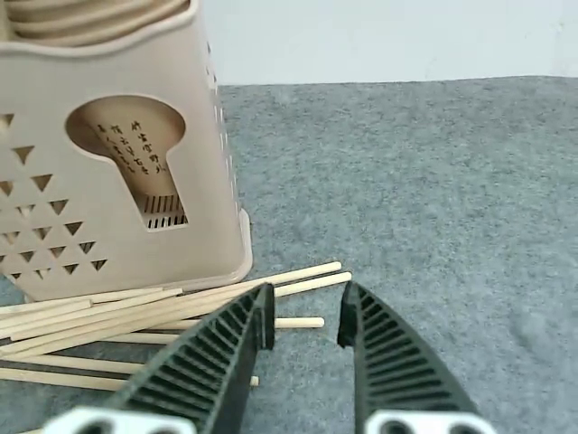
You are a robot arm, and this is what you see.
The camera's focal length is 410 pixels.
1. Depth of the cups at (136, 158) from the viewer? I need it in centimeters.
19.3 centimeters
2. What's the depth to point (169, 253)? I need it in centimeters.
23.4 centimeters
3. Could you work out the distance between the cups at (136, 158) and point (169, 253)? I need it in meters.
0.063 meters
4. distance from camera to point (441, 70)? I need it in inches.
16.9 inches
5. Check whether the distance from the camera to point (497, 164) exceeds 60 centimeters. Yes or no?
no
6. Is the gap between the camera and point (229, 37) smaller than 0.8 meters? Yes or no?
yes
